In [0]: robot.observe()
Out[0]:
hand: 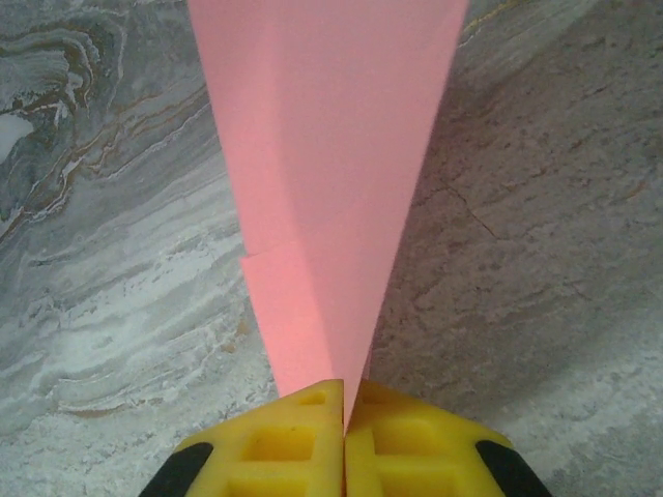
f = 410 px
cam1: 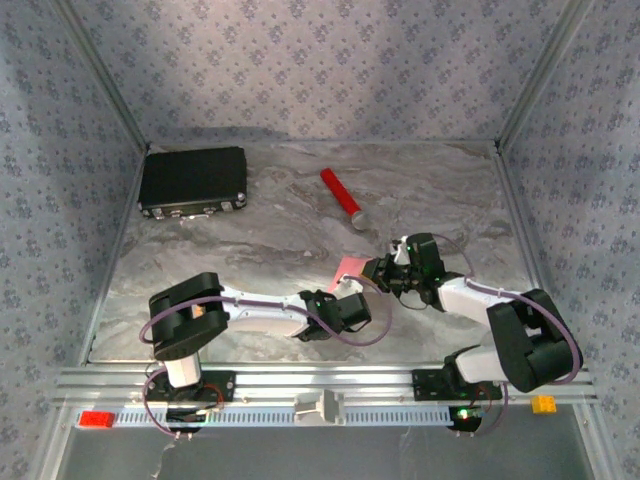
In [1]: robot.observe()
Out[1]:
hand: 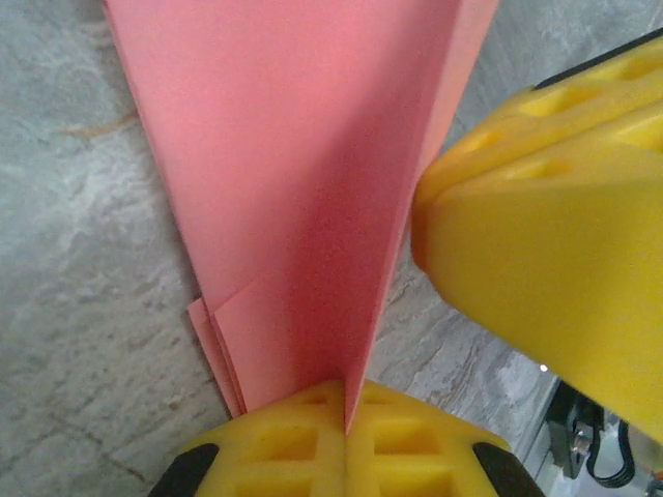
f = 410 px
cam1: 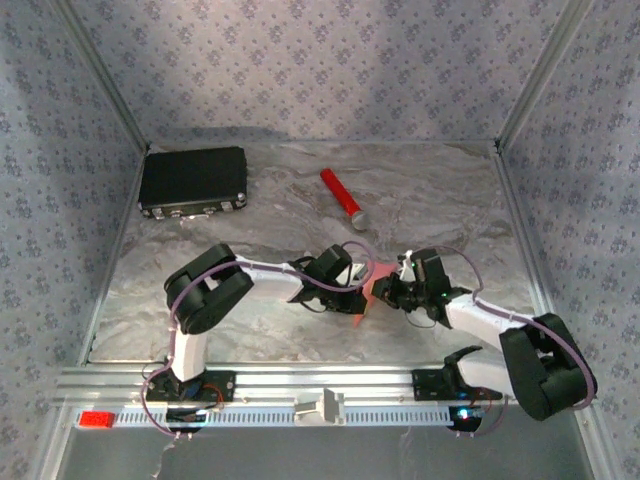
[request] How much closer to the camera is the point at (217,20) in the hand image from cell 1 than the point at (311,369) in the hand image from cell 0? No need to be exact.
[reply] 5 centimetres
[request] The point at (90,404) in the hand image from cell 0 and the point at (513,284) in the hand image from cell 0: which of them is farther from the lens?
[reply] the point at (90,404) in the hand image from cell 0
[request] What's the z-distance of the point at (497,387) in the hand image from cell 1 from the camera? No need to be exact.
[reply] 16 centimetres
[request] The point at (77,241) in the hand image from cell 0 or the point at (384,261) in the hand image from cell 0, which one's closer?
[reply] the point at (384,261) in the hand image from cell 0
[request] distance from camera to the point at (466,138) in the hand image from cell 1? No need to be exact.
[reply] 7 centimetres
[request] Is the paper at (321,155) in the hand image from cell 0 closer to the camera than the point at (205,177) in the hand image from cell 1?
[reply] no
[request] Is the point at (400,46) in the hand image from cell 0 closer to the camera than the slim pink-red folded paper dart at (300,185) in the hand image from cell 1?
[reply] no
